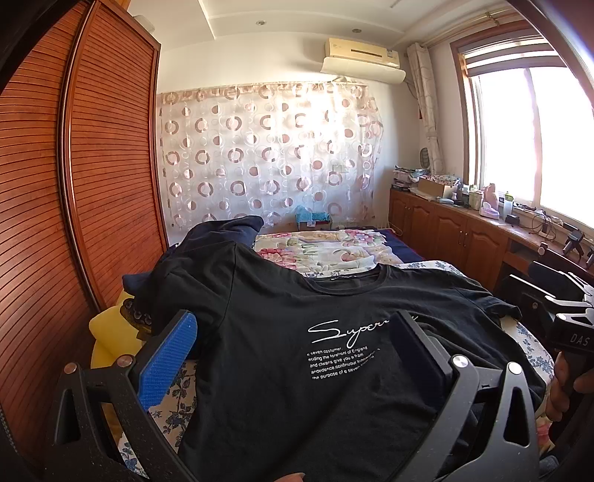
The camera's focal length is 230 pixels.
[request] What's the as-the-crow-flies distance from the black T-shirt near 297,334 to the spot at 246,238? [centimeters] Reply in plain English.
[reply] Roughly 19.1 cm in a straight line.
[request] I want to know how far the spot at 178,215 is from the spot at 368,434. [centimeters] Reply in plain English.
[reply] Best guess: 225.4 cm.
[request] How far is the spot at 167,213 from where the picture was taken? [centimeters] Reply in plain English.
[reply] It's 199.6 cm away.
